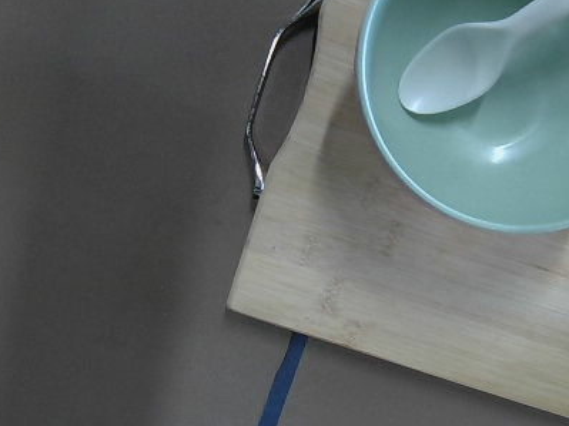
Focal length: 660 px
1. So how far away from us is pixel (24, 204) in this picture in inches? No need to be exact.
14 inches
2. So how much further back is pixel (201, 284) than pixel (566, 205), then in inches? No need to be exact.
3 inches
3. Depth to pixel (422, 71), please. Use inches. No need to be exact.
12 inches
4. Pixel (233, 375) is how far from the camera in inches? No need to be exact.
14 inches
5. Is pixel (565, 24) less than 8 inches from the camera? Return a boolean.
false
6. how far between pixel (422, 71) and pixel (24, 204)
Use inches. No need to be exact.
8 inches
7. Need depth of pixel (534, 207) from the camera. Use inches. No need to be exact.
11 inches
